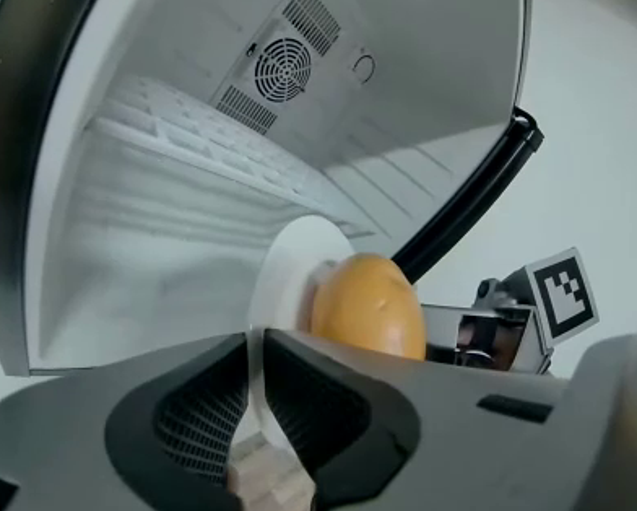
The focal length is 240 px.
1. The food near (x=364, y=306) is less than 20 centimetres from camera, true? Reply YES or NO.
YES
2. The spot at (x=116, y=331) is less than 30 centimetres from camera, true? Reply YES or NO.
YES
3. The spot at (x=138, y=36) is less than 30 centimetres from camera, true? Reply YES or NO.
YES
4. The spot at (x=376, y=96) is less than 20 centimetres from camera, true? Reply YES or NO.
NO
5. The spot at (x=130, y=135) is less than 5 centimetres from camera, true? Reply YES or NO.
NO
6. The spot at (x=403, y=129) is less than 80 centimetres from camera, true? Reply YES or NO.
YES
